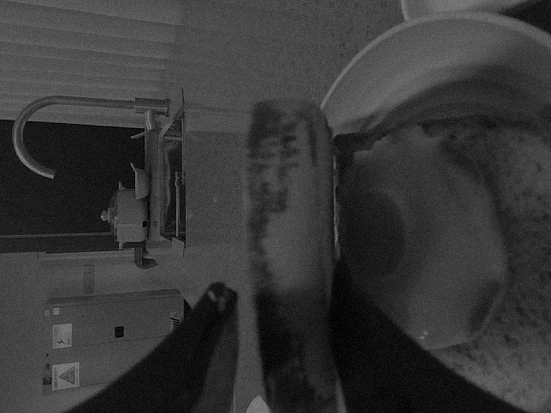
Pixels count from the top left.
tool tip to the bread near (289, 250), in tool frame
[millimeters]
In the end effector's own frame, reaching the bread near (289, 250) takes a move of 1 millimetre to the right, 23 millimetres up and 7 millimetres back.
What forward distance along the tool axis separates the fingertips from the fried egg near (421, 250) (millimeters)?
Moving straight along its axis, the tool tip reaches the level of the fried egg near (421, 250) after 47 millimetres.
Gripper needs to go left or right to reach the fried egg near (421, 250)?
Relative to the gripper, the fried egg near (421, 250) is on the right.
